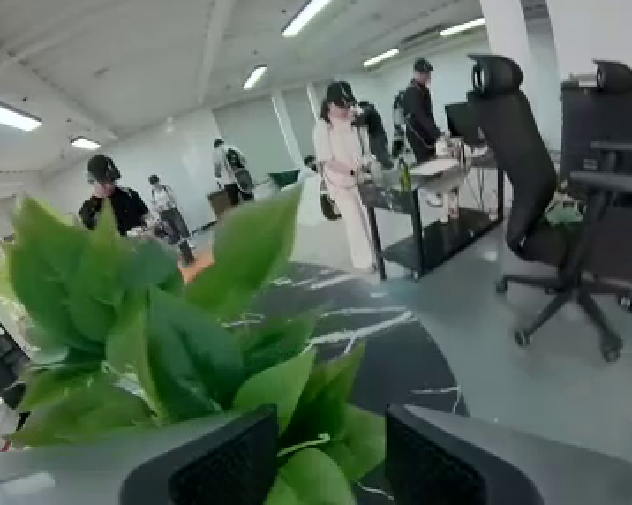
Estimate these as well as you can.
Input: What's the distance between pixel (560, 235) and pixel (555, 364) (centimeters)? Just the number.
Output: 52
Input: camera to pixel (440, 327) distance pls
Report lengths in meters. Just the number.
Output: 1.20
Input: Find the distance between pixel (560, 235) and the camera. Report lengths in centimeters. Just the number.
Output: 76
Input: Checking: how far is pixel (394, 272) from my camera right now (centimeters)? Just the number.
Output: 176
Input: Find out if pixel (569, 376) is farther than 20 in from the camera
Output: Yep
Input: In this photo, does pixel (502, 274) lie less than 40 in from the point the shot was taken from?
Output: Nope
